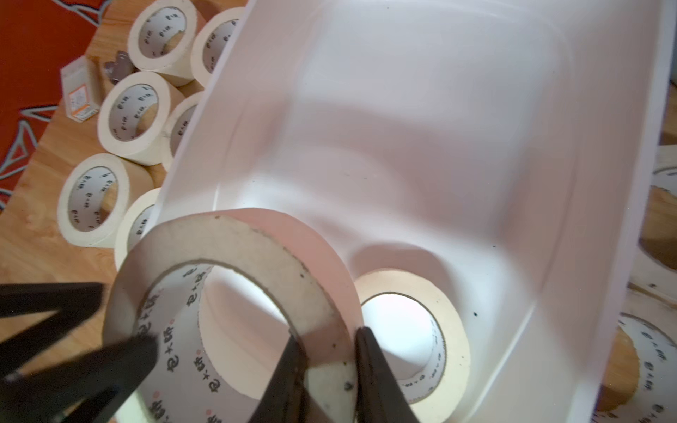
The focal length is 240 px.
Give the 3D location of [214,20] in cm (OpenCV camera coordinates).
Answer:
(-16.2, -24.1, 33.0)

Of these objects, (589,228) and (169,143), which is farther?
(169,143)

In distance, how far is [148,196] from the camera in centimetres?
29.2

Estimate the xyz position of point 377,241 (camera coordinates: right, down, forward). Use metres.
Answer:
(0.049, 0.035, 0.251)

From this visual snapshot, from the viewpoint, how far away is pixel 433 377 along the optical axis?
19.5 centimetres

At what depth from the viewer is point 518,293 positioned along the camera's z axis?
0.205 m

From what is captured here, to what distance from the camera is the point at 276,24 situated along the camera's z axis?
0.933 feet

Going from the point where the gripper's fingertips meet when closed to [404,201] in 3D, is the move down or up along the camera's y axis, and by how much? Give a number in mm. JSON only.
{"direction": "up", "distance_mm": 56}

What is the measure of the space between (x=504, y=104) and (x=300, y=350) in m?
0.295

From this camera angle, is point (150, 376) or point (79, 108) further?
point (79, 108)

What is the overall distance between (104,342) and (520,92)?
14.45 inches

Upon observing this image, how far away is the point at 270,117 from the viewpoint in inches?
12.22

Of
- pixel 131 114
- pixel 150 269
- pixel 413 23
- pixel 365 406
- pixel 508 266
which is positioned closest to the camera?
pixel 365 406

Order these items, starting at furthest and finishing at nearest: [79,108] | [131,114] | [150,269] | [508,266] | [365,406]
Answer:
[79,108], [131,114], [508,266], [150,269], [365,406]

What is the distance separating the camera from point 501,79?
10.00 inches

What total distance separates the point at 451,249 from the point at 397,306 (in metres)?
0.075

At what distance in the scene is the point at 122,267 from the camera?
9.7 cm

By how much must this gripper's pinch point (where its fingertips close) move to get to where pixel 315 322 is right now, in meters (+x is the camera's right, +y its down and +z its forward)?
(-0.006, -0.016, -0.019)

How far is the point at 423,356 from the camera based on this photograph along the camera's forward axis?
221 millimetres

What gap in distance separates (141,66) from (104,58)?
150 millimetres

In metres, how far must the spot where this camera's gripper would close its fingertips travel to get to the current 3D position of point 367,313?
0.156

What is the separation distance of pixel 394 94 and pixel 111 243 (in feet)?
1.313

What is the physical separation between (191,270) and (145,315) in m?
0.023

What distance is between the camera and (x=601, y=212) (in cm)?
15.4

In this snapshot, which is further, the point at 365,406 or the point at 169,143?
the point at 169,143

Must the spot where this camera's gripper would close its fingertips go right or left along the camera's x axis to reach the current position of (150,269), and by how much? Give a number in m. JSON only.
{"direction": "left", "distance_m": 0.071}

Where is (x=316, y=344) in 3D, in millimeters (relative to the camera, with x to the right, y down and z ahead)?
(-5, 41, 76)
